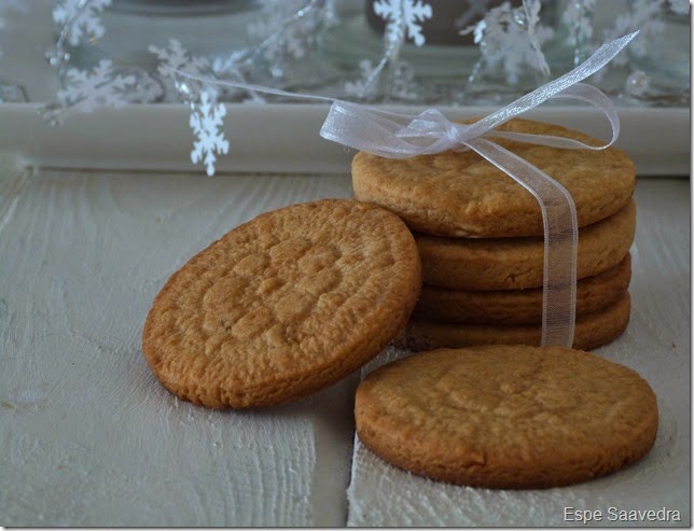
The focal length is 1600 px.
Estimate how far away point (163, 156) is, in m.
0.571
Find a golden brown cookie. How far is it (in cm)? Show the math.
Pixel: (508, 416)
Edges: (355, 414), (656, 418)
Apparent size = sqrt((656 - 355)^2 + (418 - 414)^2) = 301 px
True size: about 7.3 cm
Distance from the camera = focal length * true size / apparent size = 1600 * 7.3 / 301 = 38.8 cm
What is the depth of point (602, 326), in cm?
44.2
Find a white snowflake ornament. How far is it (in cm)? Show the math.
Pixel: (208, 131)
Edges: (206, 91), (209, 176)
Apparent size = sqrt((209 - 206)^2 + (176 - 91)^2) = 85 px
True size: about 2.9 cm
Distance from the camera = focal length * true size / apparent size = 1600 * 2.9 / 85 = 54.6 cm
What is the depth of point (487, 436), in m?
0.380
